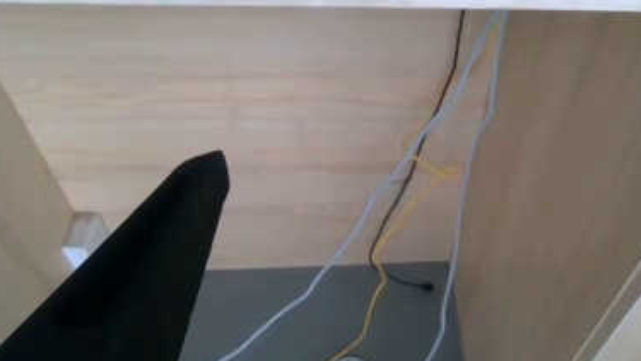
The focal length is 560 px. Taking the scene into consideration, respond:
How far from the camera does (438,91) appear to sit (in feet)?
3.16

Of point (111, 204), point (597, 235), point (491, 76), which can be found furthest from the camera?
point (111, 204)

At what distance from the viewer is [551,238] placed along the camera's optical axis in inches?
27.10

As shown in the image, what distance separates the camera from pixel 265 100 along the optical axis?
998mm

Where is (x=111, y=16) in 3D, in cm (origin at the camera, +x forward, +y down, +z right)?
(89.7, -24.2, -30.2)

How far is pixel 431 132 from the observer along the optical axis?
1017 mm

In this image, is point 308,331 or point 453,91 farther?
point 308,331

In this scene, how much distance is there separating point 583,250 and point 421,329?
675 mm

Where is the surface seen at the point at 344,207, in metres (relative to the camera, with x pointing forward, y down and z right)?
(1.195, 0.059, 0.056)

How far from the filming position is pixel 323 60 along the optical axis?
0.93 metres

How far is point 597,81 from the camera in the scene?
1.845 ft

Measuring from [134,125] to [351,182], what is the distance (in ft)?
1.33

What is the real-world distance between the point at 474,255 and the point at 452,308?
220 mm

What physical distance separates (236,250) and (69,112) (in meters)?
0.46

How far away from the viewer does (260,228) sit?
1251 mm

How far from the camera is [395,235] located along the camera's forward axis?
1.25 m

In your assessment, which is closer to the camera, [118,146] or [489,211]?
[489,211]

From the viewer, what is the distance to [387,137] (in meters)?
1.05

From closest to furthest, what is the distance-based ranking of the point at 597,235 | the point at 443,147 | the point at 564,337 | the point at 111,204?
the point at 597,235, the point at 564,337, the point at 443,147, the point at 111,204

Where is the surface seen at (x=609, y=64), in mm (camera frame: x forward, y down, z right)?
(537, -117, 291)

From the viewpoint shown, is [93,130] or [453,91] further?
[93,130]

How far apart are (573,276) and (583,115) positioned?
186mm

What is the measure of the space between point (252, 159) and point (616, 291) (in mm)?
728
